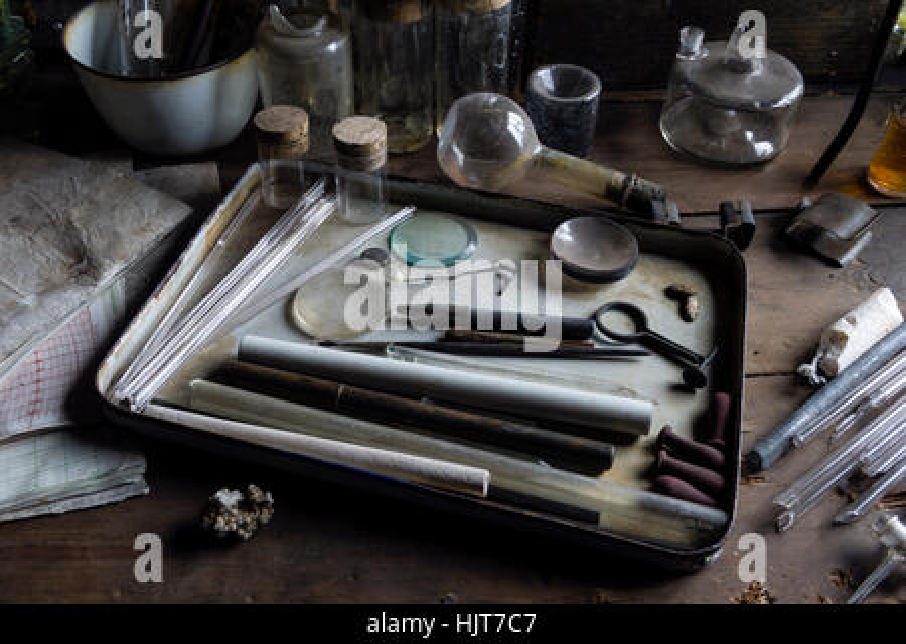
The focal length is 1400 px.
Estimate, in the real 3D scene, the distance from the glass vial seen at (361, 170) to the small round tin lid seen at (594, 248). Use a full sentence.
The vector from the glass vial seen at (361, 170) to the small round tin lid seen at (594, 248) has a length of 13.4 cm.
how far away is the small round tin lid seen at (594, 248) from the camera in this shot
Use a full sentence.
The camera sees the small round tin lid seen at (594, 248) at a depth of 76.0 cm.
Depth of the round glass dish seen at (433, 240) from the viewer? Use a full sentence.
From the lens, the round glass dish seen at (433, 240) is about 77.2 cm away.
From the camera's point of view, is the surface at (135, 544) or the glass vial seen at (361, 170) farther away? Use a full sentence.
Between the glass vial seen at (361, 170) and the surface at (135, 544), the object deeper in the scene is the glass vial seen at (361, 170).
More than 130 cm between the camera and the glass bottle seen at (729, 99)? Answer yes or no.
no
